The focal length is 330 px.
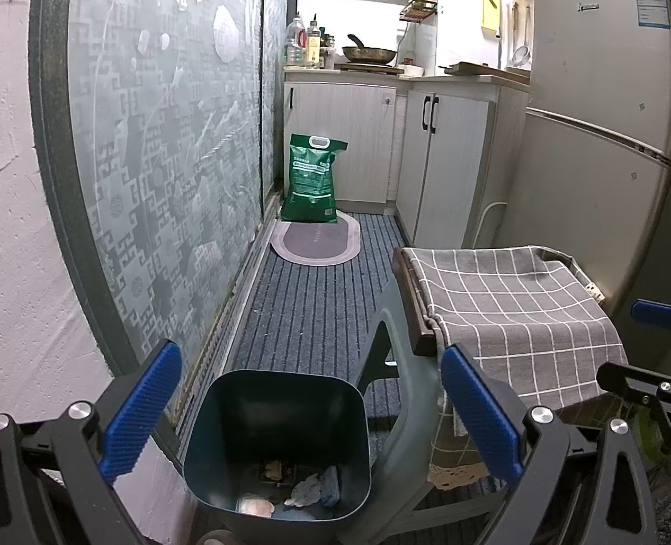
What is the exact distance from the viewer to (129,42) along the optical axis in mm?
258

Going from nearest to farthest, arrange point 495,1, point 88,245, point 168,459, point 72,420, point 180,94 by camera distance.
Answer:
point 72,420, point 88,245, point 168,459, point 180,94, point 495,1

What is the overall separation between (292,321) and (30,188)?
0.862 m

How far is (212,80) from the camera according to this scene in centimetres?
54.5

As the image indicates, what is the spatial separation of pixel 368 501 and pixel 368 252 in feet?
3.529

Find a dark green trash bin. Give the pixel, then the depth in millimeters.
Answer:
(279, 409), 490 millimeters

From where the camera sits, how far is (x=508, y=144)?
648 millimetres

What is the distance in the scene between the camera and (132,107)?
0.307 meters

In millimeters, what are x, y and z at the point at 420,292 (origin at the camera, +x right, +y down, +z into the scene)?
(94, 22, 353)

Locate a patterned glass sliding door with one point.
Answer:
(168,155)

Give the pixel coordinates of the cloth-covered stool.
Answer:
(502, 319)

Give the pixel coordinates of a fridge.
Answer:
(598,139)

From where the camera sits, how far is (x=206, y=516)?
0.451 meters

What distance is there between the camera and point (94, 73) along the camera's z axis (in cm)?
21.7

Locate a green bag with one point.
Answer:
(311, 179)

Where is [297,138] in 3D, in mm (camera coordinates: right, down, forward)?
(-173, -639, 1458)

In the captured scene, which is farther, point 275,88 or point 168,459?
point 275,88

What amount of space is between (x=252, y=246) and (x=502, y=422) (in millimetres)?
1070

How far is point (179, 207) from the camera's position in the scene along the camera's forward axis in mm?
497

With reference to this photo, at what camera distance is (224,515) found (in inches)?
10.91

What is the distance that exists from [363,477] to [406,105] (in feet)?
4.990

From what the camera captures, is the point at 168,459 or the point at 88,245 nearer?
the point at 88,245

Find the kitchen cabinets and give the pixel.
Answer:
(444, 161)
